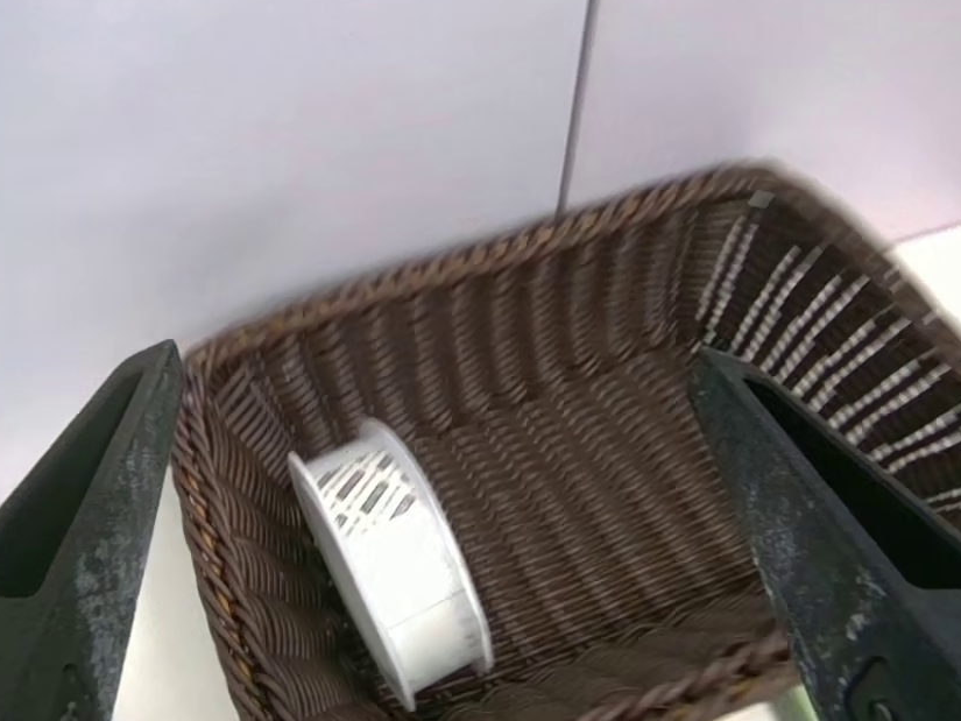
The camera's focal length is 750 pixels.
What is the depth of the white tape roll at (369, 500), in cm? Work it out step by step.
Actual size ≈ 8.9 cm
Opposite edges: (343, 446), (447, 675)
Size in pixels = sqrt((447 - 343)^2 + (675 - 446)^2) = 252 px
Depth = focal length * actual size / size in pixels = 750 * 8.9 / 252 = 26.5 cm
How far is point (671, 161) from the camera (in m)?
0.330
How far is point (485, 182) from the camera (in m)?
0.306
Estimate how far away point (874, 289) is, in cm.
30.6
